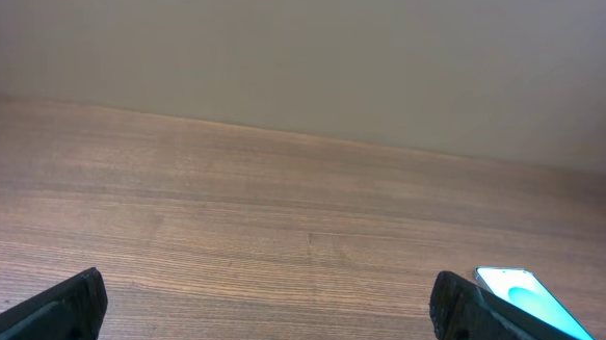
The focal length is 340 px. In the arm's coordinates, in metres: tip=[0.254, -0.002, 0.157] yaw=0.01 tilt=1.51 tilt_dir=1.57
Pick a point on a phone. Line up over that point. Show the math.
Phone: pixel (512, 283)
Where the gripper would land: below the picture
Error right in the picture ≈ 0.282 m
Error up in the picture ≈ 0.181 m
Picture right, in the arm's axes = (cos(yaw), sin(yaw)) = (cos(0.01), sin(0.01)) = (1.000, 0.010)
Picture up, in the arm's axes = (-sin(yaw), cos(yaw)) = (-0.010, 1.000)
Move = error right · picture right + error up · picture up = 0.282 · (1.000, 0.010) + 0.181 · (-0.010, 1.000) = (0.280, 0.184) m
Target = tip + move = (0.254, -0.002) + (0.280, 0.184) = (0.534, 0.182) m
Distance to move = √(0.280² + 0.184²) = 0.335 m
Lined up before the move (within 0.02 m)? 0.335 ≥ 0.02, so no
